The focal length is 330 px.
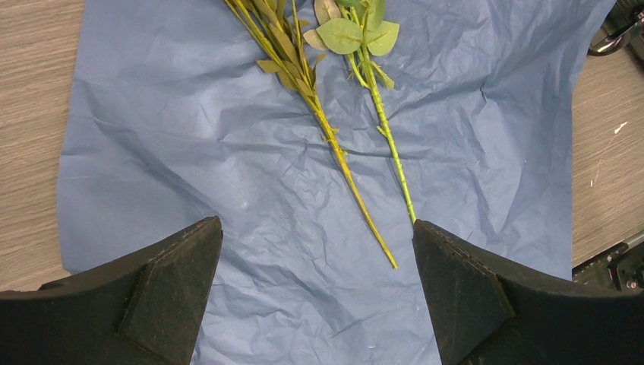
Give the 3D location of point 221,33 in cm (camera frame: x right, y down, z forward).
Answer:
(-9.1, -13.6, 29.7)

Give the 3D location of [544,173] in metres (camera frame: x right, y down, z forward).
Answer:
(0.276, -0.012, 0.403)

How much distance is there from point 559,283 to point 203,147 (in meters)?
0.280

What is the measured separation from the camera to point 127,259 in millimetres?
94

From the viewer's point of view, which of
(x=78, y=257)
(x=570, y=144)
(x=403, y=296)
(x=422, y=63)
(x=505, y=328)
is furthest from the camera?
(x=570, y=144)

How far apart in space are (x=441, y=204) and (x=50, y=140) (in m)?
0.375

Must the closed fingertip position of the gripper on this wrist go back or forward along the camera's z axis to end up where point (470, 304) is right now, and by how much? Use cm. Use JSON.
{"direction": "back", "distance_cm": 5.6}

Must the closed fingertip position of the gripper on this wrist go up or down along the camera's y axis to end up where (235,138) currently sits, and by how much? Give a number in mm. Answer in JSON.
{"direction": "up", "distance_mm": 60}

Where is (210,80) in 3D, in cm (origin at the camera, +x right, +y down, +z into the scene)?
(-10.1, -9.3, 29.6)

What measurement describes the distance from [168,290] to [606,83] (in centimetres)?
56.3

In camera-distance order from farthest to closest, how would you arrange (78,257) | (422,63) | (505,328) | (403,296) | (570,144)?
(570,144) → (403,296) → (422,63) → (78,257) → (505,328)

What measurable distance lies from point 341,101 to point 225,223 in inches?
6.40

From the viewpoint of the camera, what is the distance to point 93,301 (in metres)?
0.066

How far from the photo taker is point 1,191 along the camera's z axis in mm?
259

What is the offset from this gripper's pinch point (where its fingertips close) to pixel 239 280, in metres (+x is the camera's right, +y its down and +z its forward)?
(-0.072, 0.071, 0.151)

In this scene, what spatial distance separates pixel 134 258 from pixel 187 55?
24.6 cm

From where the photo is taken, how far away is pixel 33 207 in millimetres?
265

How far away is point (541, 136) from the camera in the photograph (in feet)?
1.308

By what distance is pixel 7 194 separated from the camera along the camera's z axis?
26.0cm

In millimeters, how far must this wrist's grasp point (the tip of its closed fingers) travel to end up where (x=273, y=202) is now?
170

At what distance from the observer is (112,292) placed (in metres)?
0.071

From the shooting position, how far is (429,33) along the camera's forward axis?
0.329 metres

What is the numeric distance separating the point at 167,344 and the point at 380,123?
284mm

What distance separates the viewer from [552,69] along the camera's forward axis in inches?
15.50

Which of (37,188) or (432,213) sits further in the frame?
(432,213)

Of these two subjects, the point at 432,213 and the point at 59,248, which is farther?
the point at 432,213

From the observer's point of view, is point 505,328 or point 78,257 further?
point 78,257
